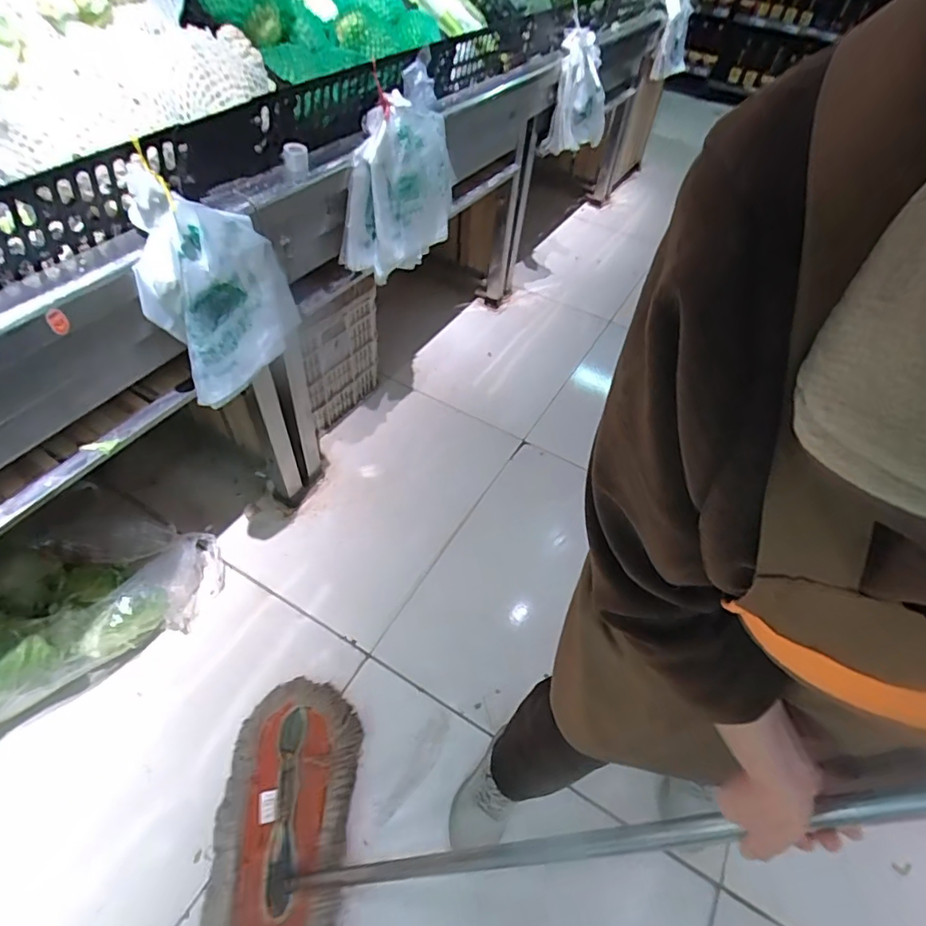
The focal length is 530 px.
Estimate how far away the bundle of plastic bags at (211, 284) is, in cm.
80.5
